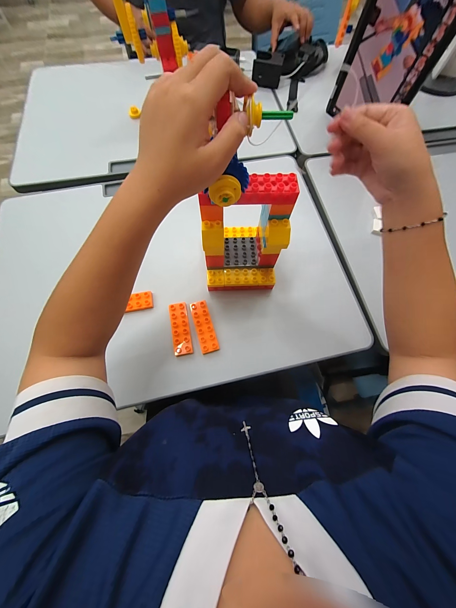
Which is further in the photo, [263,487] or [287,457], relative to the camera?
[287,457]

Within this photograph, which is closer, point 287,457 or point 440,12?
point 287,457

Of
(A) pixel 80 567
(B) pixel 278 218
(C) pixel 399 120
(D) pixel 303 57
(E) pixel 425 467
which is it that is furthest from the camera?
(D) pixel 303 57

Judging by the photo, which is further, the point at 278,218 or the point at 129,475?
the point at 278,218

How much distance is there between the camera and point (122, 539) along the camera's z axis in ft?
0.514

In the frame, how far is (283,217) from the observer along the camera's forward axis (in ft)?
1.057

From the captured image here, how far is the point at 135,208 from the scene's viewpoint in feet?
0.645

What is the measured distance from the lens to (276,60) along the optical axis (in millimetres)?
611

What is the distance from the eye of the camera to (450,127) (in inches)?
24.64

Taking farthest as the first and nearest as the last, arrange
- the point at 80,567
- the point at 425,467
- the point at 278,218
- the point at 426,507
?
the point at 278,218
the point at 425,467
the point at 426,507
the point at 80,567

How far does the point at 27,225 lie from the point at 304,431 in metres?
0.648

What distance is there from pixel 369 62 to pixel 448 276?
54.9 cm

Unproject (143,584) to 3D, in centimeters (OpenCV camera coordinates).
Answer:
(-5.2, 17.3, 14.0)

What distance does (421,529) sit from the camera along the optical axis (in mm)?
156

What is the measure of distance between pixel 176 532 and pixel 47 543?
8.3 cm

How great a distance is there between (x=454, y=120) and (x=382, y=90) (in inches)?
12.35

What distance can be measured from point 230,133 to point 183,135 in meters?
0.039

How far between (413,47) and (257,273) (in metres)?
0.521

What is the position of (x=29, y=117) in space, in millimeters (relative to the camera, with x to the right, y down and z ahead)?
(-494, -465, 562)

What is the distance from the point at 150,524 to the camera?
167mm

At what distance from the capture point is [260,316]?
16.91 inches

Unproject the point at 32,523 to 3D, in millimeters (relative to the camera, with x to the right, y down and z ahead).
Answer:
(-135, 151, 155)

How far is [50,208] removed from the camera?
20.85 inches
